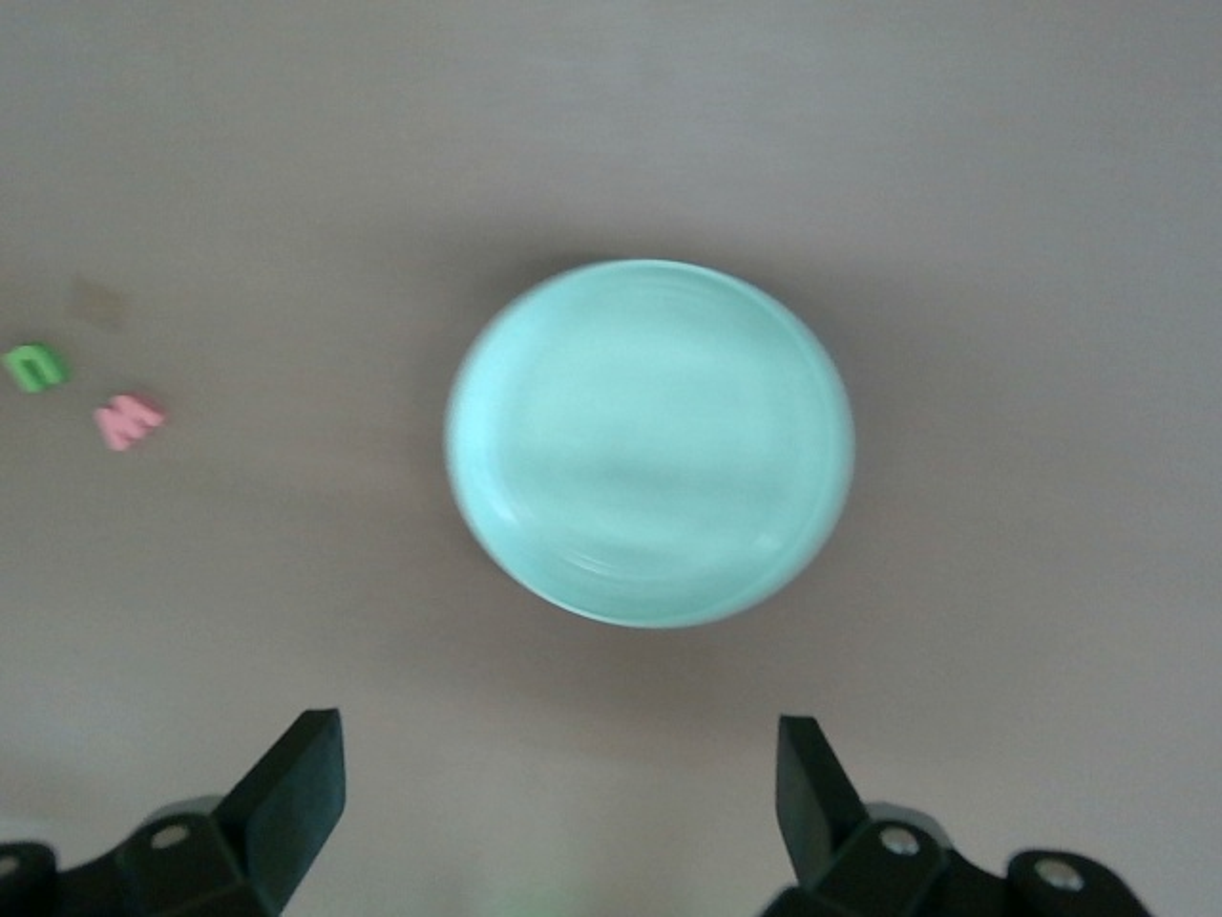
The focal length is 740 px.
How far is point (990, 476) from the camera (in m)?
0.39
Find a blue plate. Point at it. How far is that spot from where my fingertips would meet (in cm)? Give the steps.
Where the fingertips would meet: pixel (567, 730), depth ≈ 16.4 cm
Blue plate: pixel (652, 425), depth ≈ 38.7 cm
Forward = object depth − fingertip depth = 38.7 − 16.4 = 22.3 cm
Right of the fingertips ≈ 3.0 cm
Down from the fingertips ≈ -7.9 cm
Straight-line distance = √(forward² + right² + down²) = √(22.3² + 3.0² + (-7.9)²) = 23.8 cm
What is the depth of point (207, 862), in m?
0.10
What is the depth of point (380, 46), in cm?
33.5
